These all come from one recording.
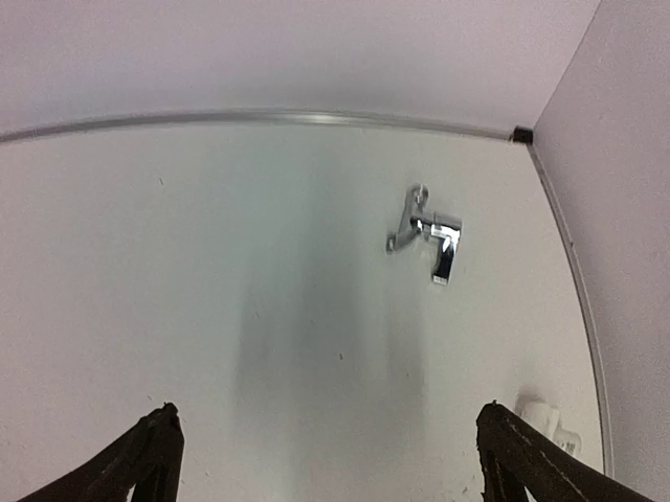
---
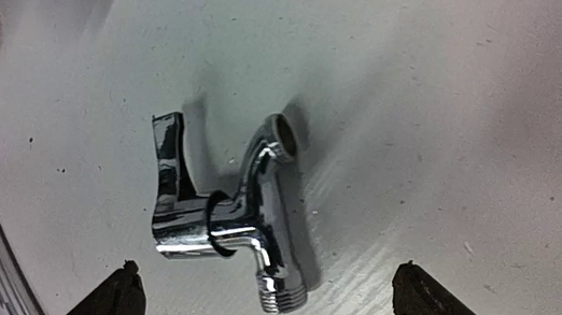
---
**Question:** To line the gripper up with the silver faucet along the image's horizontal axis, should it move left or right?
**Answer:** left

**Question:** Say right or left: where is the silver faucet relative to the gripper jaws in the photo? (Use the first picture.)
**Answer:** right

